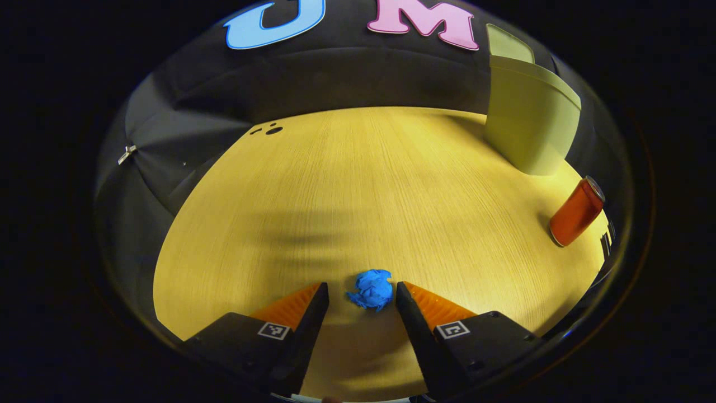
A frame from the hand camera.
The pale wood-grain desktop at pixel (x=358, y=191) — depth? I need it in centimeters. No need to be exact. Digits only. 23
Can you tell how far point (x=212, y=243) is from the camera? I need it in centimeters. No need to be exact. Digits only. 18
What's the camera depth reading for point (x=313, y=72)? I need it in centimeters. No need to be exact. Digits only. 35
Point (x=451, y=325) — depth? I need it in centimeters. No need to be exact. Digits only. 6
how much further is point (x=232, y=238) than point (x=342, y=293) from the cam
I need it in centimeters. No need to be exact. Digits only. 5
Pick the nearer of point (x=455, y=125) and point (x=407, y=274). point (x=407, y=274)
